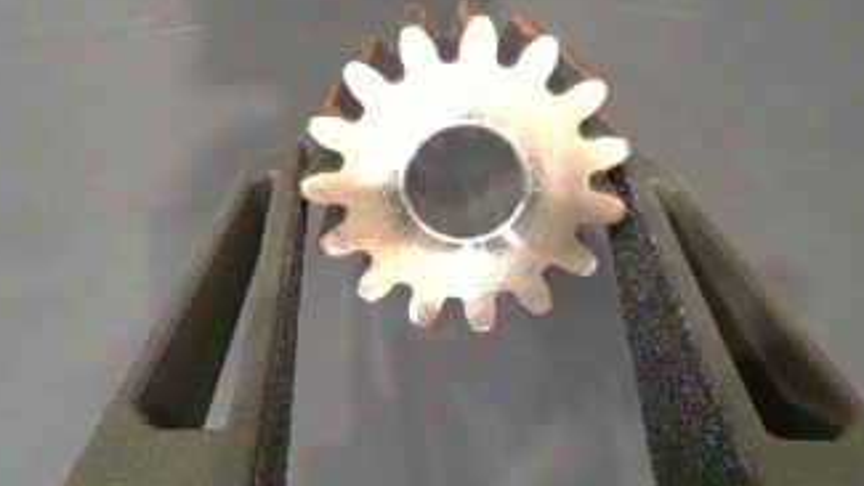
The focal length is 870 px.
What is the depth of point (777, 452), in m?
0.075
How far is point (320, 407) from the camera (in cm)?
20.1
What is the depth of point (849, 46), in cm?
18.7
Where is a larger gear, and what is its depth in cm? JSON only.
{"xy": [463, 237], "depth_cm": 11.1}
